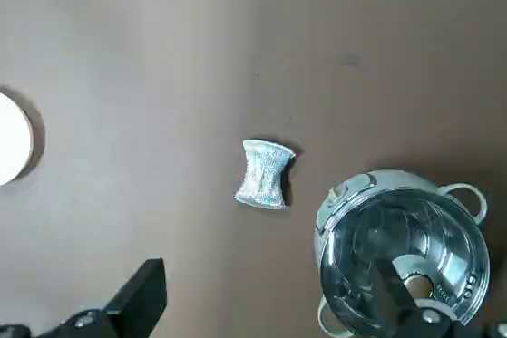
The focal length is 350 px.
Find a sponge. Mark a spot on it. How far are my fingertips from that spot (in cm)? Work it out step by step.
Where the fingertips would meet: at (272, 262), depth ≈ 15.6 cm
Sponge: at (263, 174), depth ≈ 62.3 cm
Forward = object depth − fingertip depth = 62.3 − 15.6 = 46.7 cm
Right of the fingertips ≈ -4.1 cm
Down from the fingertips ≈ 0.8 cm
Total distance = √(forward² + right² + down²) = √(46.7² + (-4.1)² + 0.8²) = 46.9 cm
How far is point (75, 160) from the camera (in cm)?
64.9
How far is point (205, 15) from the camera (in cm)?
61.4
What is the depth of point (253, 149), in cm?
62.3
